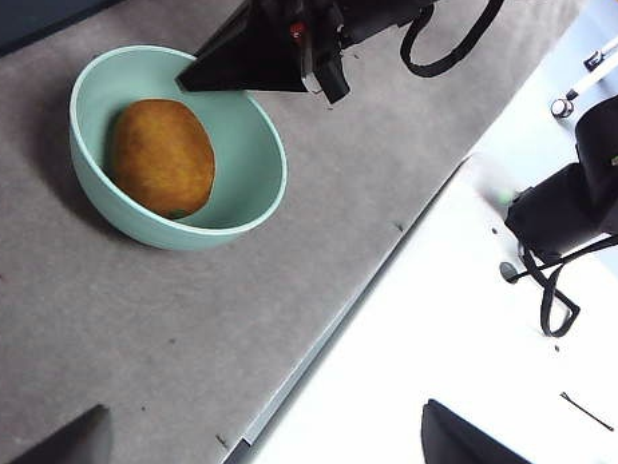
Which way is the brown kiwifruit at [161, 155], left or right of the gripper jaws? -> Easy: left.
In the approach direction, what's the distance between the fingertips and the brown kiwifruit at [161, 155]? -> About 21.5 cm.
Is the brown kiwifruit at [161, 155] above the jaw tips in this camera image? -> Yes.
